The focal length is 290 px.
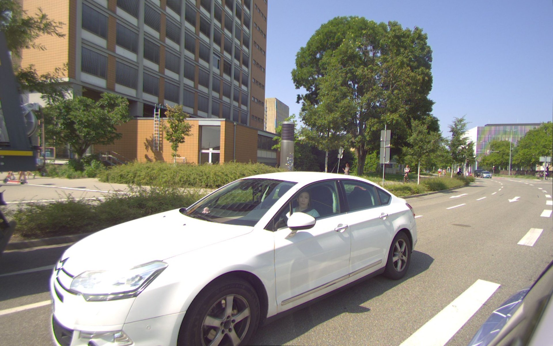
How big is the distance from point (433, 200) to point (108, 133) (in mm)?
22892

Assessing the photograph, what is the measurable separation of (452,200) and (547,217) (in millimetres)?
5508

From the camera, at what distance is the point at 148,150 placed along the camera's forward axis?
26212 mm

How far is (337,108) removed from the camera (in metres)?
12.2

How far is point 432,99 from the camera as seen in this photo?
29638 mm

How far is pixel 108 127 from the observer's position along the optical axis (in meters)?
21.8

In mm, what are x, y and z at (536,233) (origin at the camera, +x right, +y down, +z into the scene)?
(6411, 1495, 6949)

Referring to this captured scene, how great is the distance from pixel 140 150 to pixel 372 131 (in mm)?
22841

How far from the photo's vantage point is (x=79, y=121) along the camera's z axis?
21034 millimetres

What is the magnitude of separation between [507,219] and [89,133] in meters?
24.7

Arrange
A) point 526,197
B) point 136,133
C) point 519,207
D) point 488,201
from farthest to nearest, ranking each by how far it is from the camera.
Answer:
point 136,133
point 526,197
point 488,201
point 519,207

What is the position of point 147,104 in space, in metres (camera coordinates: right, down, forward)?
(-14.03, -7.06, 31.99)

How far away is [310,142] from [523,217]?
8.01 meters

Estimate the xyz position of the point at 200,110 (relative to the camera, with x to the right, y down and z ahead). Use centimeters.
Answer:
(-1047, -826, 4166)

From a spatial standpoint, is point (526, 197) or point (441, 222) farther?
point (526, 197)

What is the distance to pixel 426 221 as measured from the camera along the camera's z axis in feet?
28.0

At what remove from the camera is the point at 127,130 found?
26.8m

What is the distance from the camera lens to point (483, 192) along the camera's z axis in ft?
67.2

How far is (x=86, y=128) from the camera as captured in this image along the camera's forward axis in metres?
21.1

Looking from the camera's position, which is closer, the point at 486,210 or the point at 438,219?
the point at 438,219

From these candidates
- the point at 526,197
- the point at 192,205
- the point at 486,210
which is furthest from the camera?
the point at 526,197

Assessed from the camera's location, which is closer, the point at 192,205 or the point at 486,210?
the point at 192,205

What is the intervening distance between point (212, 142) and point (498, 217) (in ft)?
74.7
